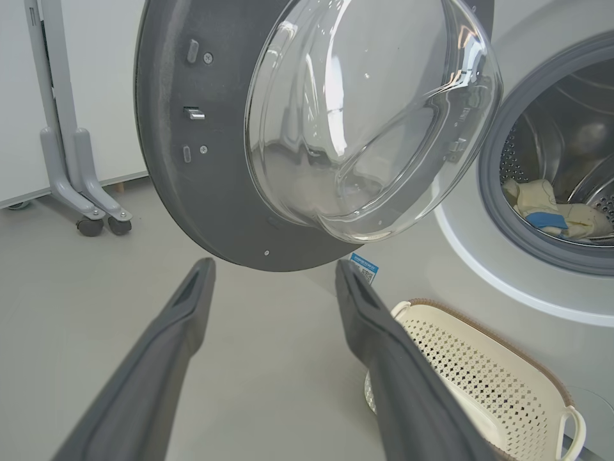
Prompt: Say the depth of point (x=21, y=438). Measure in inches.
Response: 15.8in

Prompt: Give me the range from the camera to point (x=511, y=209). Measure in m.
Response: 0.546m

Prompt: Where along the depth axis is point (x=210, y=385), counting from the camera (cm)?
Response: 54.1cm

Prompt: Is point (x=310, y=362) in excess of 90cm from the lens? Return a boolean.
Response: False

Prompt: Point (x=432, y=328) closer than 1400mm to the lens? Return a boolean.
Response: True

